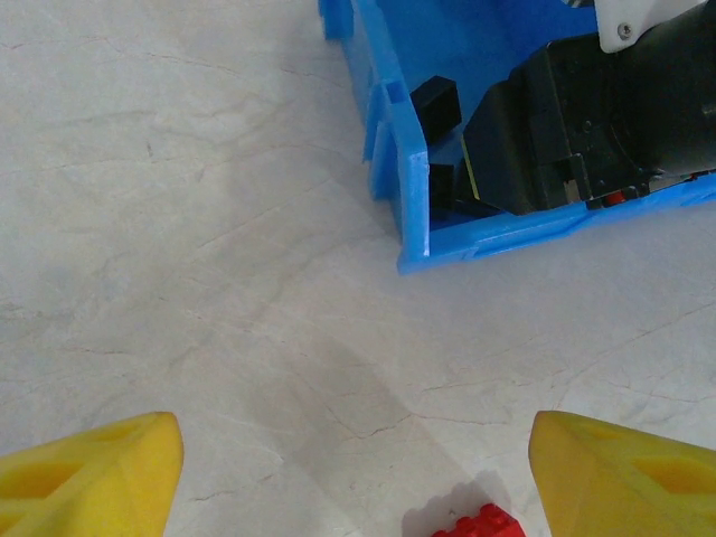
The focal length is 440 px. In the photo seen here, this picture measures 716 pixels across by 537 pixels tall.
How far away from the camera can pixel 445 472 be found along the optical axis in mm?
263

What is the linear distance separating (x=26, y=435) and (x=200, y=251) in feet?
0.490

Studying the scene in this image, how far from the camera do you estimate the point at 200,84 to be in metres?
0.323

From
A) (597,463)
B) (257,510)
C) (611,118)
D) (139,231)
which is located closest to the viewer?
(597,463)

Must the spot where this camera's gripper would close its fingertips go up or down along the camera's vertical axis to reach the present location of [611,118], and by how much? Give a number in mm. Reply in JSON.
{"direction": "up", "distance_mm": 93}

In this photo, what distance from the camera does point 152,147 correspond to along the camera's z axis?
30.9 centimetres

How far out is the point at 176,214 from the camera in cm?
29.8

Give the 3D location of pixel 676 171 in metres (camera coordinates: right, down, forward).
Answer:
(0.123, -0.037, 0.164)

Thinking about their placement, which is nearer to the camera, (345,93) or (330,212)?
(330,212)

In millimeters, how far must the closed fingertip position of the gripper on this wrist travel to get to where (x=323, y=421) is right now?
185

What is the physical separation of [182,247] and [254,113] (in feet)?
0.364

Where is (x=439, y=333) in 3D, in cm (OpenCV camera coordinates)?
(5.6, 4.1, 28.4)

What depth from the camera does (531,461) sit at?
0.093m

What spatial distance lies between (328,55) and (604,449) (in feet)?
1.087

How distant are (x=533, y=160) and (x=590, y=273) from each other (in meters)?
0.142

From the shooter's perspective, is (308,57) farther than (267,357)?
Yes

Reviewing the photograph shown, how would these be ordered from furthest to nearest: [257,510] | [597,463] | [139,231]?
1. [139,231]
2. [257,510]
3. [597,463]

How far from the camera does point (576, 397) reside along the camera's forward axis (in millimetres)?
277

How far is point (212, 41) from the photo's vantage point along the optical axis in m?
0.333

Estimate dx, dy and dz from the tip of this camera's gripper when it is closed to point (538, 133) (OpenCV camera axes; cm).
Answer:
(7.6, -9.1, 8.6)

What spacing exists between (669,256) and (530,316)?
111 millimetres

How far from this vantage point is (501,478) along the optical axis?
26.3cm

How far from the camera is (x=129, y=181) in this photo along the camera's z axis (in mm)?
302

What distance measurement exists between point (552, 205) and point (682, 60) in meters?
0.066

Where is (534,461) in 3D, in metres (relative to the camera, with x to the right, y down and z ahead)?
(0.039, 0.040, 0.092)

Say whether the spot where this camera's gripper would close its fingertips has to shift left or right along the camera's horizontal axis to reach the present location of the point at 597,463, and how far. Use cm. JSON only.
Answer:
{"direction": "right", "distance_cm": 3.8}
